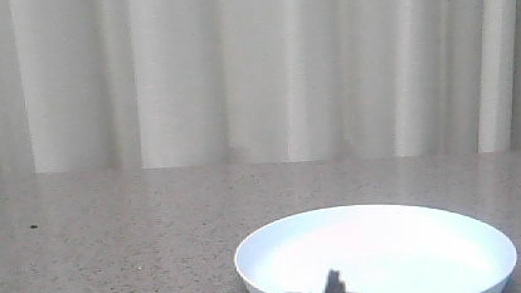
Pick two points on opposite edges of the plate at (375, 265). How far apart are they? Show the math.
Actual size: about 17.5 cm
Edges: (235, 269), (514, 269)
Size in pixels = 514 - 235 = 279 px
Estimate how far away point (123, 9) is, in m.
0.718
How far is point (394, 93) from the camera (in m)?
0.755
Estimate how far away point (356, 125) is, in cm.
78.1
